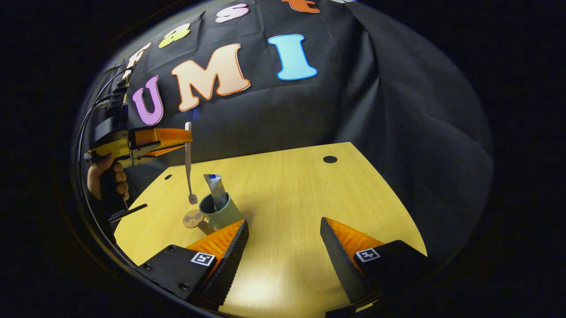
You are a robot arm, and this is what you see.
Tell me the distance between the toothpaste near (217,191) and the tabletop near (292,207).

About 197 mm.

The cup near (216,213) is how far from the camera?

About 241 mm.

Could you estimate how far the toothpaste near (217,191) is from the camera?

About 262 mm.

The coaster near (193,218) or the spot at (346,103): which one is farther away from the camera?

The spot at (346,103).

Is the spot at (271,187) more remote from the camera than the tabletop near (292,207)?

Yes.

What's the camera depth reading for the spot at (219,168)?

About 608 mm.

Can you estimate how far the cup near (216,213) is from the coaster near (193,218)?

About 202 mm.

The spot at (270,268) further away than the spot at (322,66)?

No.

